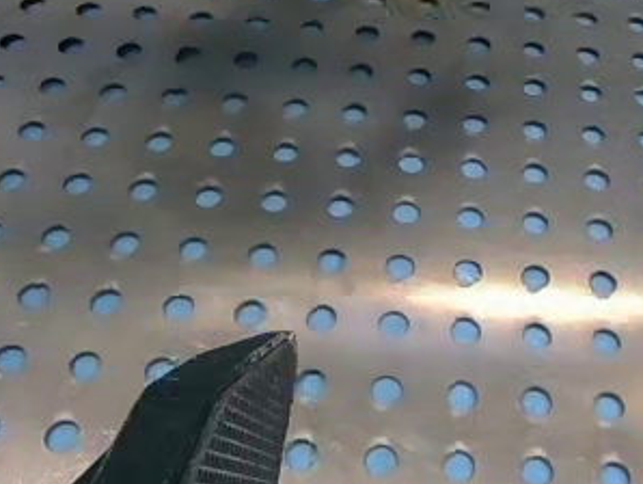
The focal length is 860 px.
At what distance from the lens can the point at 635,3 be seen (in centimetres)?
25.5

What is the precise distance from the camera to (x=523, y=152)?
0.22 m

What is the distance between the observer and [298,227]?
0.21 m

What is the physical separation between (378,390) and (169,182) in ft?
0.25

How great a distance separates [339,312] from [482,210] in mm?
45

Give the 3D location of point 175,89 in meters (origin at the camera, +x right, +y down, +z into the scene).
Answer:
(-0.038, -0.040, 0.236)

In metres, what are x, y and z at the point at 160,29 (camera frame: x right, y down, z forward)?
(-0.044, -0.059, 0.248)

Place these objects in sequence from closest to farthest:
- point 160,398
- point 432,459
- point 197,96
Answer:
point 160,398 < point 432,459 < point 197,96

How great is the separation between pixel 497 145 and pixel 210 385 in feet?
0.49

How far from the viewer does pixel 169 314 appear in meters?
0.20

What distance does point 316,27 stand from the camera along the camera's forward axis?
0.25 m

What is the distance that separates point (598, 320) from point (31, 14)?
0.18 m

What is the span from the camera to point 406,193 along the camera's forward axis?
8.31 inches

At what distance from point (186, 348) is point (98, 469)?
114mm

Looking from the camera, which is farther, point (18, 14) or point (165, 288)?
point (18, 14)

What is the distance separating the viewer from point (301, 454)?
17.7cm

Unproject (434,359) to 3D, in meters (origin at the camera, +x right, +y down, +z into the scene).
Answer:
(0.025, 0.026, 0.184)

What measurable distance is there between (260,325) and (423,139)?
0.222ft

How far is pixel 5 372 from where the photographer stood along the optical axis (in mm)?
186

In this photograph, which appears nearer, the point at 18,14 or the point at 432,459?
the point at 432,459

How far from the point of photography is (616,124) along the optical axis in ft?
0.74

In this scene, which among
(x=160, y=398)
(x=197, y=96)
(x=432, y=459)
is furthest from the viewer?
(x=197, y=96)

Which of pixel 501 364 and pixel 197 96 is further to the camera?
pixel 197 96
